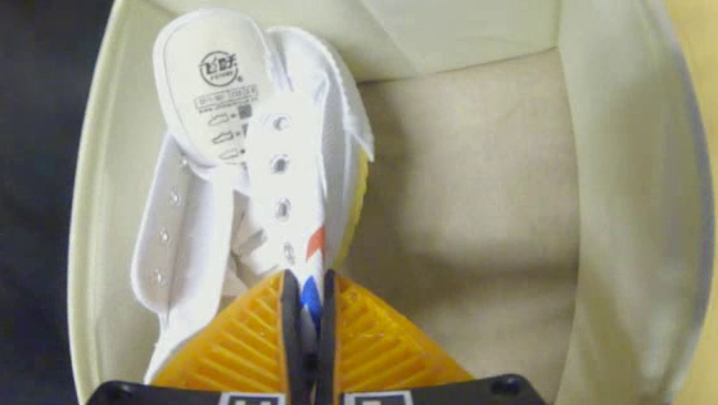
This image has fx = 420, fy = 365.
1. The spot at (447, 70) or the spot at (534, 35), which one's closer?
The spot at (534, 35)
2. the spot at (44, 372) vs the spot at (120, 194), which is further away
The spot at (44, 372)
3. Camera-to-spot at (505, 324) range in centimetres?
23.4 centimetres
4. What's the depth to the spot at (603, 14) in centimetres?
10.2 centimetres
5. What's the depth to the spot at (116, 152) in centimetres?
15.2 centimetres
